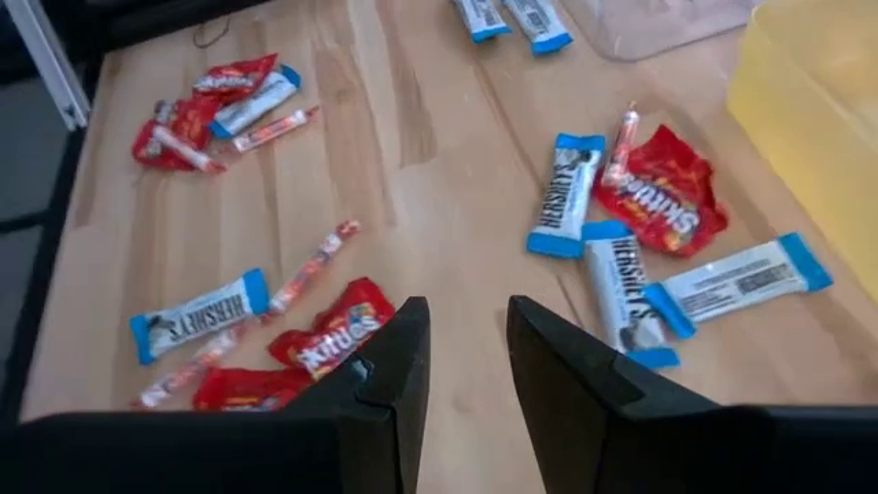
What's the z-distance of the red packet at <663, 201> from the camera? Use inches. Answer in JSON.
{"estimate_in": 11}
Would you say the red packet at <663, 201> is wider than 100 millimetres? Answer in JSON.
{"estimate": false}
